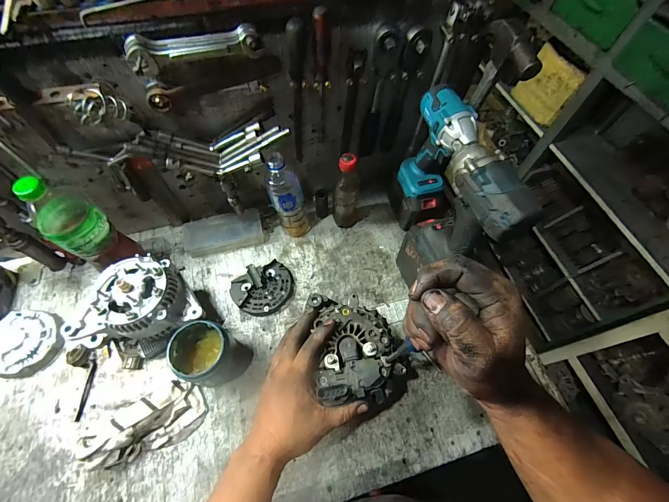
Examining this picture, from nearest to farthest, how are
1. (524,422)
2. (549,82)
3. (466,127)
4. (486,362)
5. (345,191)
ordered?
1. (486,362)
2. (524,422)
3. (466,127)
4. (345,191)
5. (549,82)

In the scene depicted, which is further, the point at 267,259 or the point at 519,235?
the point at 519,235

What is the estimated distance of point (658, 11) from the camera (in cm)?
79.8

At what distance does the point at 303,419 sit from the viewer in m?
0.372

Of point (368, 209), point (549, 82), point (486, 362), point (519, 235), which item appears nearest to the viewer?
point (486, 362)

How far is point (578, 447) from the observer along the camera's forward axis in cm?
25.9

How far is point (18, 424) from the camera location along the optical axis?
52.0cm

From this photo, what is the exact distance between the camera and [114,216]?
649 millimetres

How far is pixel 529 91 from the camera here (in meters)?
1.198

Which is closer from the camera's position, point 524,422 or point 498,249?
point 524,422

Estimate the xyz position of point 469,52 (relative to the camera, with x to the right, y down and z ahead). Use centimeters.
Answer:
(23.4, -34.5, 54.9)

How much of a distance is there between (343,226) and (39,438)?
646 millimetres

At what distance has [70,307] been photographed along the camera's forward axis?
0.616m

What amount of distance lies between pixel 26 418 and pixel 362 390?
56.9cm

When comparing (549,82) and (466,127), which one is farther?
(549,82)

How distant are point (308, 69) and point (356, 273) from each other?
38.3 centimetres

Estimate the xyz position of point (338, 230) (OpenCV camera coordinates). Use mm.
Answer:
(9, -46, 720)

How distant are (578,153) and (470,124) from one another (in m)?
1.029

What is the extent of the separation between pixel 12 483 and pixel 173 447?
0.235 metres

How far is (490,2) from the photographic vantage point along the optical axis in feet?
1.476

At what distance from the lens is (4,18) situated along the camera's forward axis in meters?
0.326

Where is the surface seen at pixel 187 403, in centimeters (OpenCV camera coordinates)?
(-24.6, 25.4, 52.9)

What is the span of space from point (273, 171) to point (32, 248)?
0.483 m
